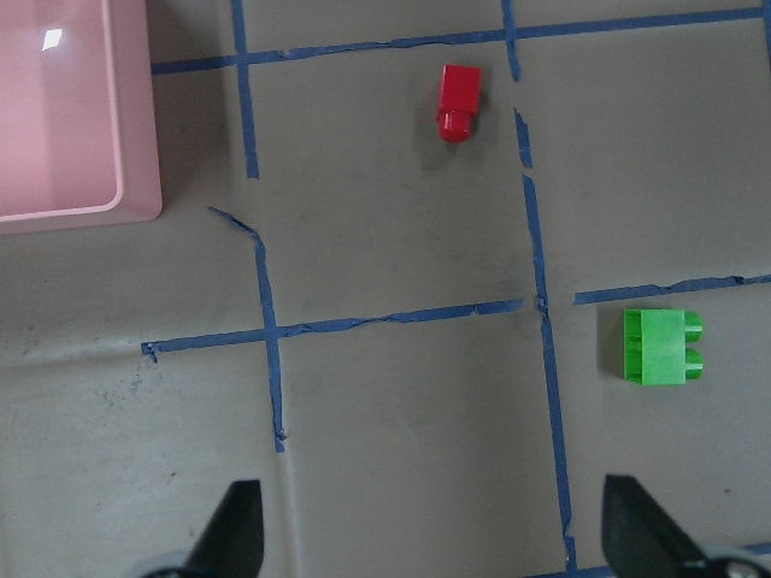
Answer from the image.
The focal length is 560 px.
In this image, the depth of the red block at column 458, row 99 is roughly 18 inches.
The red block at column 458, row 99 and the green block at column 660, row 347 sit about 10 inches from each other.
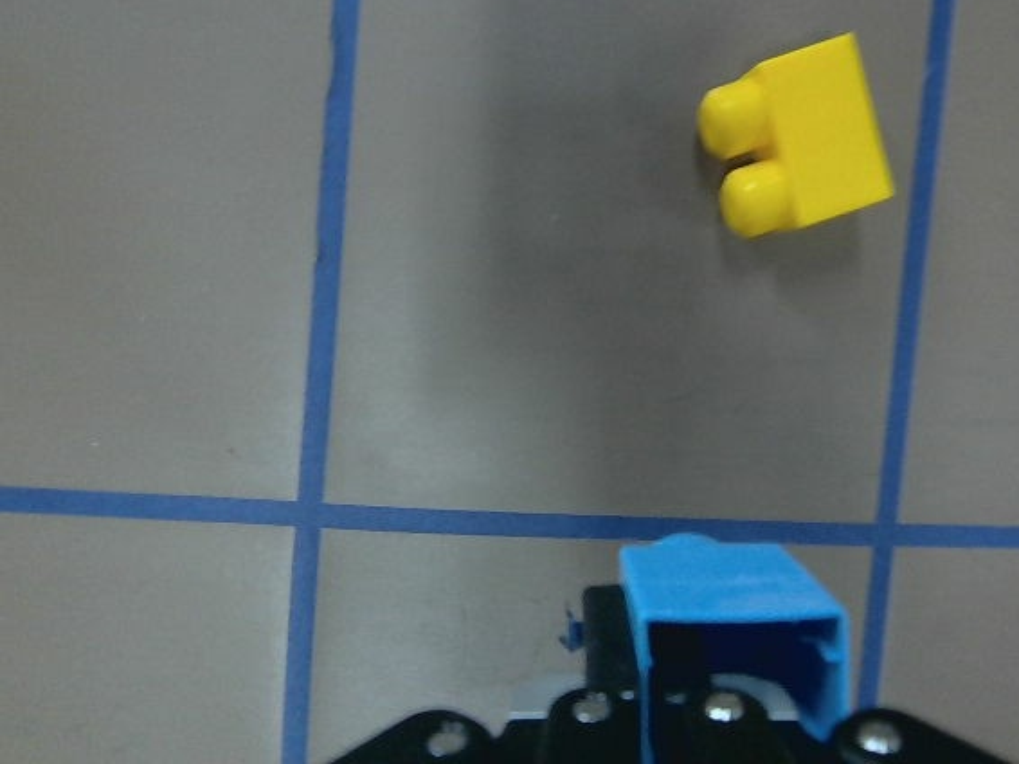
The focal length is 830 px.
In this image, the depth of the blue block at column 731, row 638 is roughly 5 inches.
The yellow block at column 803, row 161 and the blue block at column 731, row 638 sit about 9 inches from each other.
